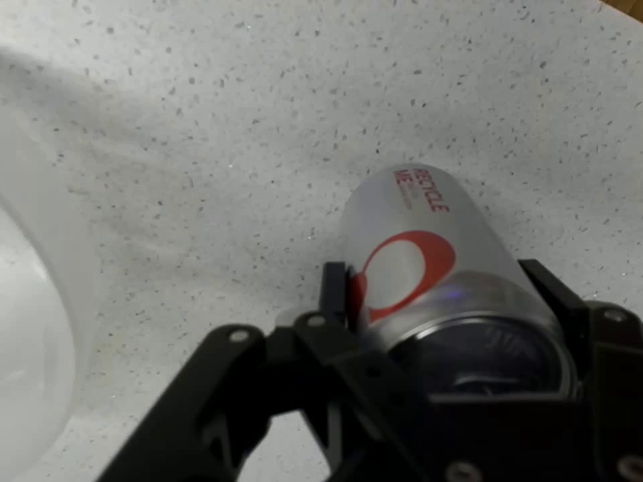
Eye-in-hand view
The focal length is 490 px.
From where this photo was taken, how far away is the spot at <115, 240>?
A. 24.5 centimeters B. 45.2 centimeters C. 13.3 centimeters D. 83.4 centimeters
A.
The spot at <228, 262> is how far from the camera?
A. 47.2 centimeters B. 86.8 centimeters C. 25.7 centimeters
C.
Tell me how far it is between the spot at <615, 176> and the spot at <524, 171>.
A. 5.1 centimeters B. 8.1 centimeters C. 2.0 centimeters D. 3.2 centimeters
A.
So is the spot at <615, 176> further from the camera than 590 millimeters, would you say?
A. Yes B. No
B.
